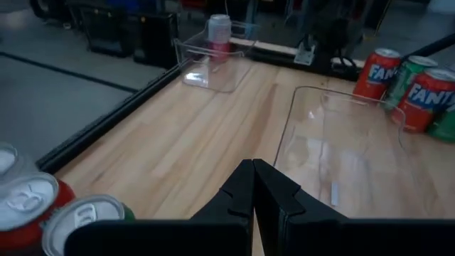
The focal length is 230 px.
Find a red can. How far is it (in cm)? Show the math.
Location: (382, 60)
Opposite edges: (364, 67), (390, 80)
Apparent size = √((390 − 364)² + (80 − 67)²) = 29 px
Real size ≈ 6.3 cm
Distance from the camera = focal length × real size / apparent size = 230 × 6.3 / 29 = 50.0 cm
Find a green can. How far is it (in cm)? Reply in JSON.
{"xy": [413, 67], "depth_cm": 48.1}
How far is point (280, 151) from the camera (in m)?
0.428
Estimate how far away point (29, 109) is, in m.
1.910
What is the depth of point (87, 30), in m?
2.794
